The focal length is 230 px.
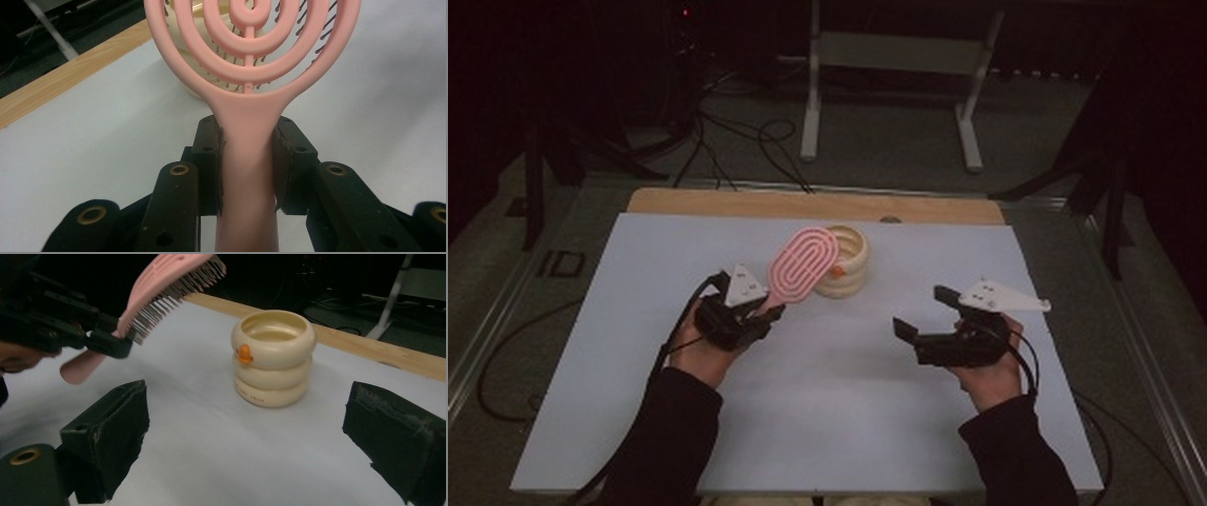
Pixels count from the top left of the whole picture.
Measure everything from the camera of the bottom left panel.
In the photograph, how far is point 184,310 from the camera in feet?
1.87

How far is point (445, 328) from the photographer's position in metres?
1.47

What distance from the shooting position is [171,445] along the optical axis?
27.6 cm

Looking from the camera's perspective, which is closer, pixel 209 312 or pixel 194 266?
pixel 194 266

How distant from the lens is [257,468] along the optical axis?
24.4 centimetres

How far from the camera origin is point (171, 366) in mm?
396

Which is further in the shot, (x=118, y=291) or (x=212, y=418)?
(x=118, y=291)

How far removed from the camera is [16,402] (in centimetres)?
36.4

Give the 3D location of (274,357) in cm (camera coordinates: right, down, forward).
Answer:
(5.5, -2.4, 24.6)

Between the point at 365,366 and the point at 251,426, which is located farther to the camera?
the point at 365,366

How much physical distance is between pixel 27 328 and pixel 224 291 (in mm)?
1580

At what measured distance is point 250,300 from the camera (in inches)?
65.97

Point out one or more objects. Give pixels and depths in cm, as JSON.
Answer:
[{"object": "cup", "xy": [274, 359], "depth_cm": 24.7}]

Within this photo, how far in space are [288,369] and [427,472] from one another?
20.5 centimetres

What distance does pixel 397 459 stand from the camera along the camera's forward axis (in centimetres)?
6.8

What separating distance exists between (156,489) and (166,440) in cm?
6.0

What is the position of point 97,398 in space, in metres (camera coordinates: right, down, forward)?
(-0.194, 0.029, 0.352)

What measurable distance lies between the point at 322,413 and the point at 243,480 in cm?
13.4
